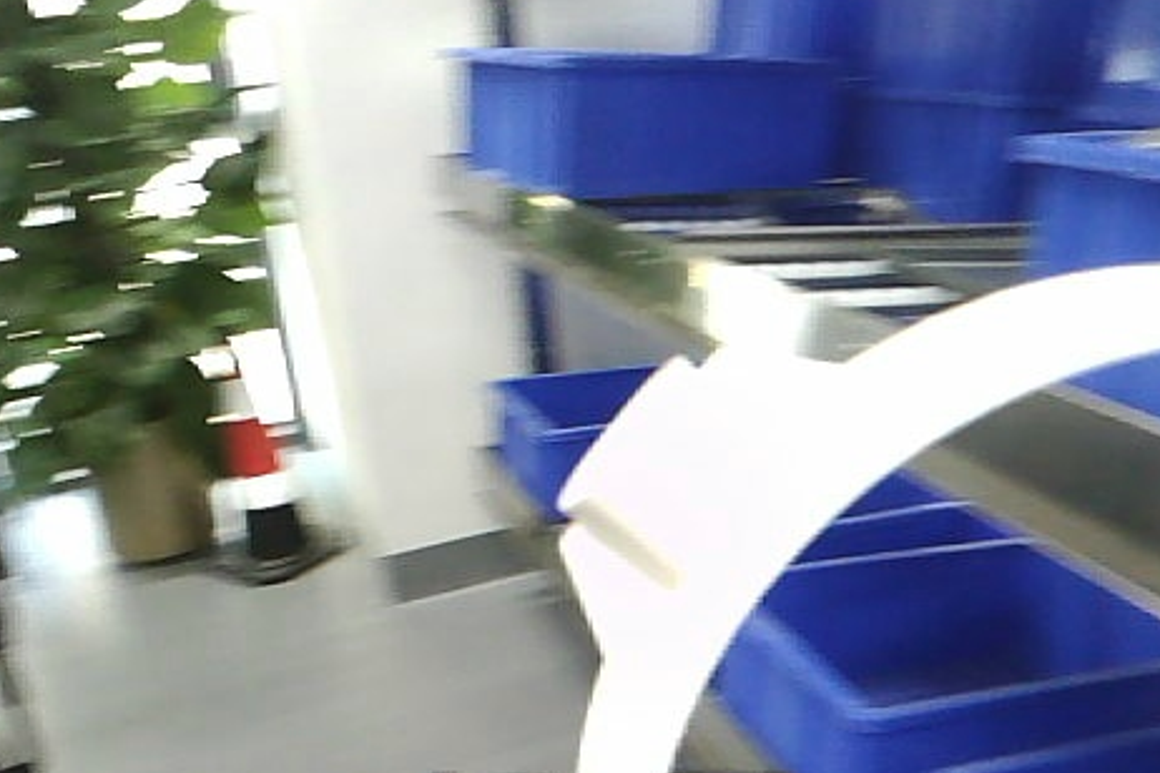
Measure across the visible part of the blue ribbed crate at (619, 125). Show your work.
Actual size ≈ 54.5 cm
Endpoints: (467, 118), (834, 135)
Size in the image = sqrt((834 - 467)^2 + (135 - 118)^2) = 367 px
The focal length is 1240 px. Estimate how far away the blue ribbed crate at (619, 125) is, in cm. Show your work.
Depth = focal length * actual size / size in the image = 1240 * 54.5 / 367 = 184.1 cm
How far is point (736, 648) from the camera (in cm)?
132.8
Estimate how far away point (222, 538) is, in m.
3.207
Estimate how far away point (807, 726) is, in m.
1.234
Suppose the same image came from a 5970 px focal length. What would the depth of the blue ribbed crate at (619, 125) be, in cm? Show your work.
Depth = focal length * actual size / size in the image = 5970 * 54.5 / 367 = 886.6 cm
